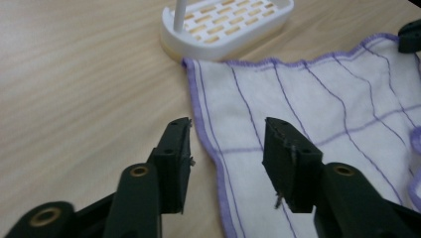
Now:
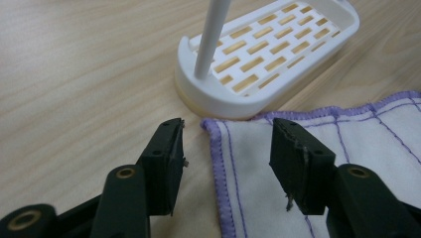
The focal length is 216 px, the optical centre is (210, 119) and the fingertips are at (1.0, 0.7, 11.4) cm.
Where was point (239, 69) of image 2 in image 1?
[206, 32]
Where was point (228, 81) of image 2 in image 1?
[198, 40]
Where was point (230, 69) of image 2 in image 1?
[200, 32]
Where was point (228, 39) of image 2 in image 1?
[198, 13]
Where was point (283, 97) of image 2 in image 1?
[239, 53]
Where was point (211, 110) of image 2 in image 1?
[186, 54]
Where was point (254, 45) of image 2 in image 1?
[218, 18]
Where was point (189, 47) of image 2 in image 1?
[169, 14]
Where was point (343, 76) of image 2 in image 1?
[284, 43]
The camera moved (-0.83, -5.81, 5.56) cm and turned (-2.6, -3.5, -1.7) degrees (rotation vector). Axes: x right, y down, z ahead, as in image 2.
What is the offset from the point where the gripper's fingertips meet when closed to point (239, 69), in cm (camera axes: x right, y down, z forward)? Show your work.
In image 1: (206, 32)
Lens distortion: small
Without the rotation = (206, 32) rotated by (2.6, 3.5, 1.7) degrees = (222, 20)
Shift in y = 20 - 69 = -49 px
Pixels from centre = 20 - 119 = -99 px
Depth = (focal length × move down - pixels from centre × move ahead) / shift = (216 × (-5.81) - (-99) × 5.56) / (-49) = (-1254.96 - (-550.44)) / (-49) = -704.52 / (-49) = 14.4 cm
Right of the camera = (x - centre x) × depth / focal length = (239 - 210) × 14.4 / 216 = 1.9 cm
Down from the camera = (y - centre y) × depth / focal length = (69 - 119) × 14.4 / 216 = -3.3 cm
From the fingertips = (right, down, depth) - fingertips = (1.9, -3.3, 14.4) - (1.0, 0.7, 11.4) = (0.9, -4.0, 3.0) cm
Between the fingers? no
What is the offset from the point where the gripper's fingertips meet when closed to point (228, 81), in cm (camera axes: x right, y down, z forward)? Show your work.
In image 1: (198, 40)
Lens distortion: small
Without the rotation = (198, 40) rotated by (2.6, 3.5, 1.7) degrees = (214, 29)
Shift in y = 29 - 81 = -52 px
Pixels from centre = 29 - 119 = -90 px
Depth = (focal length × move down - pixels from centre × move ahead) / shift = (216 × (-5.81) - (-90) × 5.56) / (-52) = (-1254.96 - (-500.4)) / (-52) = -754.56 / (-52) = 14.5 cm
Right of the camera = (x - centre x) × depth / focal length = (228 - 210) × 14.5 / 216 = 1.2 cm
Down from the camera = (y - centre y) × depth / focal length = (81 - 119) × 14.5 / 216 = -2.6 cm
From the fingertips = (right, down, depth) - fingertips = (1.2, -2.6, 14.5) - (1.0, 0.7, 11.4) = (0.2, -3.3, 3.1) cm
Between the fingers? no
